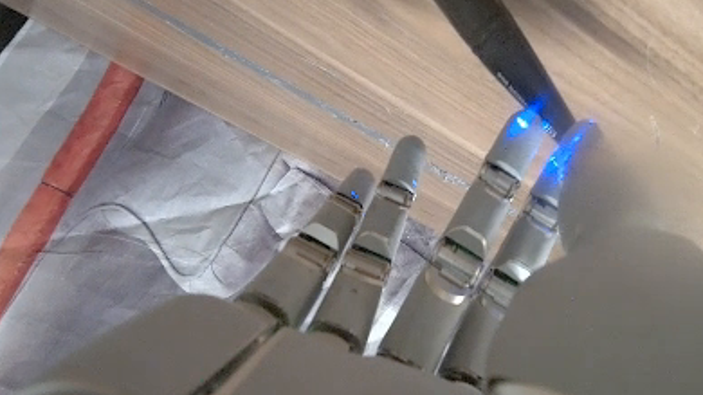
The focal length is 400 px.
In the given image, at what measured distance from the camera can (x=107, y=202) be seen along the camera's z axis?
23.45 inches

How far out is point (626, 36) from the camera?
0.145 meters

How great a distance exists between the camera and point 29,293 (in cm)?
56.7

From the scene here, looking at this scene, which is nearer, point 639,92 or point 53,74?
point 639,92

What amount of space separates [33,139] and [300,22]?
0.476 metres

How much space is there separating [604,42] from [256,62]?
0.267 metres

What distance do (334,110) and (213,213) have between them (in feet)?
1.011

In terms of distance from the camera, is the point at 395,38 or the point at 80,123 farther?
the point at 80,123

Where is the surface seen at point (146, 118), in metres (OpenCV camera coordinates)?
(-0.261, -0.090, 0.616)

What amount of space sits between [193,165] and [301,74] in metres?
0.334

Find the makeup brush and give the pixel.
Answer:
(465, 2)

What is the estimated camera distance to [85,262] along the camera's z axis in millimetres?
582

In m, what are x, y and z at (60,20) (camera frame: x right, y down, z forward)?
(-0.305, -0.170, 0.536)

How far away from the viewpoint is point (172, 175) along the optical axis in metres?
0.609

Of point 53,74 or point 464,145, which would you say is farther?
point 53,74

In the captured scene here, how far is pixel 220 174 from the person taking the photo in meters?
0.614

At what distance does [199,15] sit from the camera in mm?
330

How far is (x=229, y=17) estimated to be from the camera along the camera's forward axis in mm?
307
